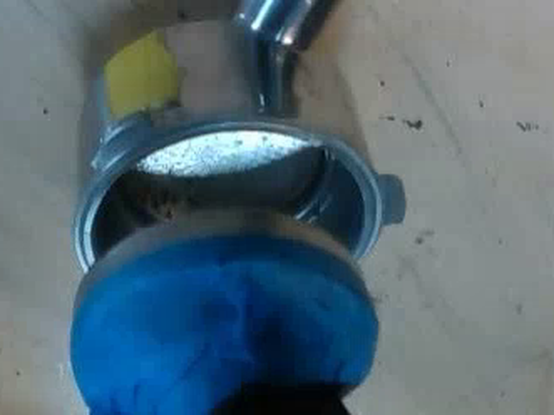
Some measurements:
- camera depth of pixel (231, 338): 0.150 m.
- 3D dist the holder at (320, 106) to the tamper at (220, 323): 0.055 m.
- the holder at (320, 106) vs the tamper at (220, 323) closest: The tamper.
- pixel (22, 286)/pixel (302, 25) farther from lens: Pixel (22, 286).
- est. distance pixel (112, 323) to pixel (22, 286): 0.110 m.
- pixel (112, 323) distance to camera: 0.153 m.
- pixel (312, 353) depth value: 0.155 m.
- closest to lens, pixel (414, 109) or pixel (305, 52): Pixel (305, 52).
